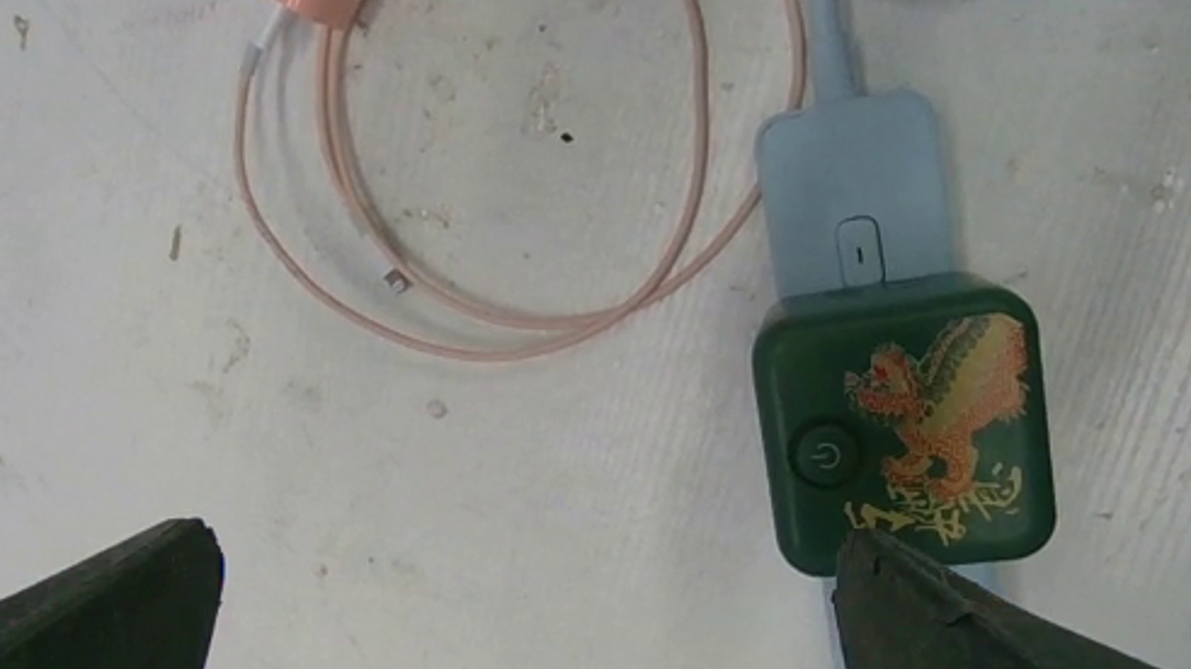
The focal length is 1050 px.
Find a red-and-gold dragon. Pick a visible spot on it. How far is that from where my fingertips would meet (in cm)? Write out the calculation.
Where the fingertips would meet: pixel (523, 544), depth ≈ 14.9 cm
Red-and-gold dragon: pixel (947, 393), depth ≈ 21.0 cm
Forward = object depth - fingertip depth = 21.0 - 14.9 = 6.1 cm
Right of the fingertips ≈ 8.3 cm
Down from the fingertips ≈ -2.3 cm
Straight-line distance = √(forward² + right² + down²) = √(6.1² + 8.3² + (-2.3)²) = 10.6 cm
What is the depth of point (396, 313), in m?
0.339
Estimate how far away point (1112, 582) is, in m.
0.289
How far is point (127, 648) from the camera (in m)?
0.118
